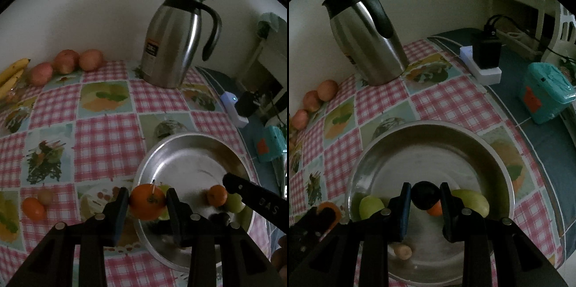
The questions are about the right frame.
Input: Estimate how far from the lens the bowl seen at (435,130) is.
Output: 189 mm
Input: How far does the camera sit from the small orange fruit seen at (435,209)?
Output: 143 mm
Input: Pick the nearer of the spot at (412,115) and the small dark round fruit seen at (425,196).
Output: The small dark round fruit seen at (425,196)
Input: What's the distance between the bowl seen at (435,130) and the small dark round fruit seen at (425,196)?
Output: 101 mm
Input: does the spot at (467,159) sit closer to the lens than the spot at (413,64) does
Output: Yes
Input: quick q: the spot at (374,215) farther from cam than the spot at (378,101)?
Output: No
Input: Work out how far the spot at (325,66) is from the camera's viewpoint.
Output: 280 mm
Input: Determine whether the spot at (347,143) is located at a distance greater than 530 mm from the camera.
Output: No
